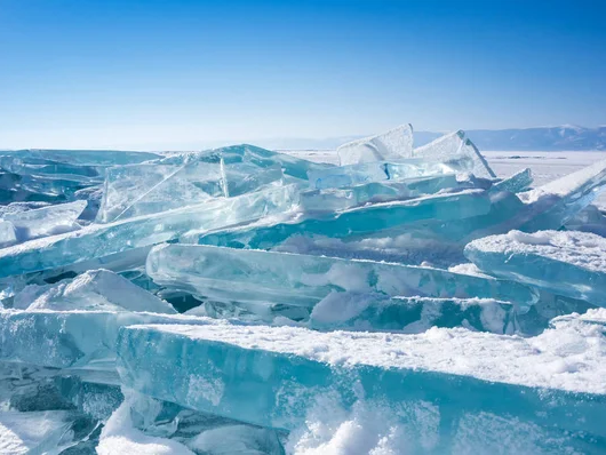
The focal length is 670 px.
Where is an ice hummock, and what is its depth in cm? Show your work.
Position in the image: (92, 295)
Endpoints: (17, 294), (175, 310)
Size in the image = sqrt((175 - 17)^2 + (310 - 294)^2) = 159 px
Actual size: about 80.2 cm
Distance from the camera = focal length * actual size / size in the image = 670 * 80.2 / 159 = 337.9 cm
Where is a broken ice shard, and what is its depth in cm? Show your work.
Position in the image: (308, 276)
Endpoints: (146, 269), (534, 296)
Size in the image = sqrt((534 - 146)^2 + (296 - 269)^2) = 389 px
Actual size: about 194.5 cm
Distance from the camera = focal length * actual size / size in the image = 670 * 194.5 / 389 = 335.0 cm
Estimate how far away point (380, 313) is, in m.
3.076
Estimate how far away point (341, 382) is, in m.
2.203
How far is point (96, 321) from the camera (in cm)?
281.4
